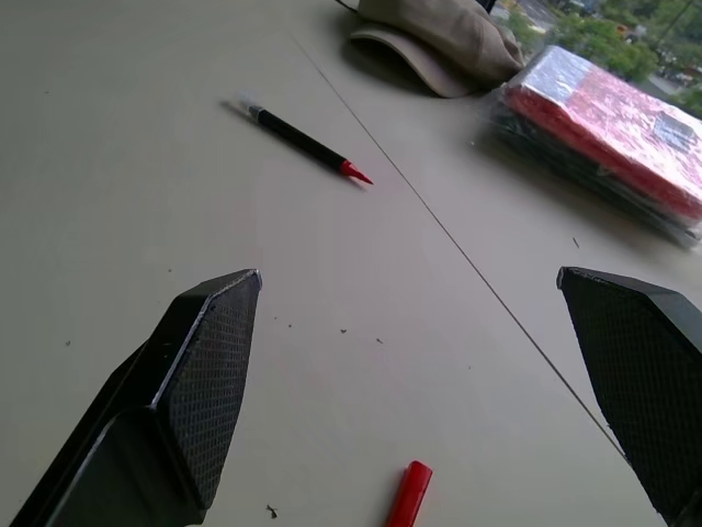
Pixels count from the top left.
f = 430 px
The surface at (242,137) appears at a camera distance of 321 mm.
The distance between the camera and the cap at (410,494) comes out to 182 mm.
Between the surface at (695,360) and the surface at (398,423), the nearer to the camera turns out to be the surface at (695,360).
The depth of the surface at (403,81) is 468 mm.
